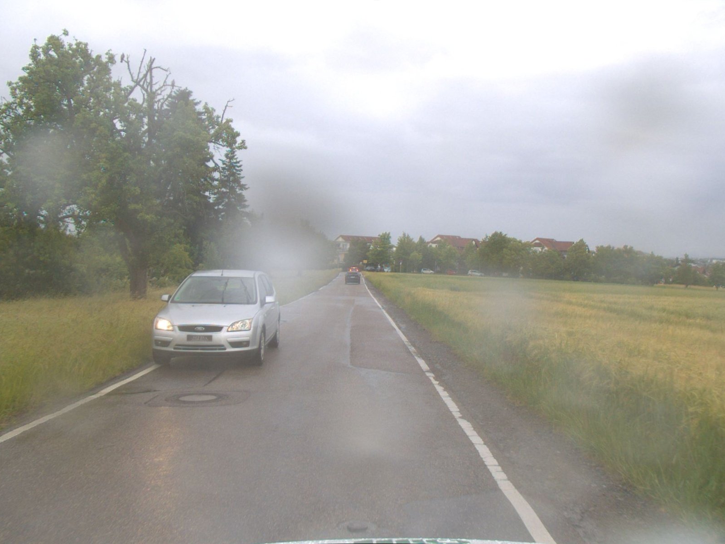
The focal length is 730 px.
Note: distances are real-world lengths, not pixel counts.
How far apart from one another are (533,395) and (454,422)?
142 centimetres

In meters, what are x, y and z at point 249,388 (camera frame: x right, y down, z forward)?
(-1.49, 1.46, 9.69)

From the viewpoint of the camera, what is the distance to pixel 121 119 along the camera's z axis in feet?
80.5

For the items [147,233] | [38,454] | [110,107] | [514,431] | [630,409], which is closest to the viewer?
[38,454]

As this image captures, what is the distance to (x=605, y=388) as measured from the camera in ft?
24.9

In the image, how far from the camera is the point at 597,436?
21.1 feet

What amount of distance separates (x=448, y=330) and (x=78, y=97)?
54.6 feet

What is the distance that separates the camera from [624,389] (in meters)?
7.27

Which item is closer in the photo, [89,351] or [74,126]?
[89,351]

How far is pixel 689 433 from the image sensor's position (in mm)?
5506

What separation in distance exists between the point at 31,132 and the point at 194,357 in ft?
63.3

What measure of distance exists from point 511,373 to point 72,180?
18.7 meters

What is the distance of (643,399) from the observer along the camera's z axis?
22.5 feet

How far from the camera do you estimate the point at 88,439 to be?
671cm

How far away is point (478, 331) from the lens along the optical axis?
14.7 metres

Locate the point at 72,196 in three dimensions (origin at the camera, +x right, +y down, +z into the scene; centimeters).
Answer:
(-953, -237, 2422)

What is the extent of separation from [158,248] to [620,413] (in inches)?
917

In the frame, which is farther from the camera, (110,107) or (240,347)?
(110,107)

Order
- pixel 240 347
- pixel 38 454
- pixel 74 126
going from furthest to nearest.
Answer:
1. pixel 74 126
2. pixel 240 347
3. pixel 38 454

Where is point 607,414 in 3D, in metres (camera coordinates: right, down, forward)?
(2.27, 1.26, 6.74)

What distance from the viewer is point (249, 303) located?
41.0ft

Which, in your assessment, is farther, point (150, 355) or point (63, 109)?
point (63, 109)

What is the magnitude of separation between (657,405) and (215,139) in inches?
841
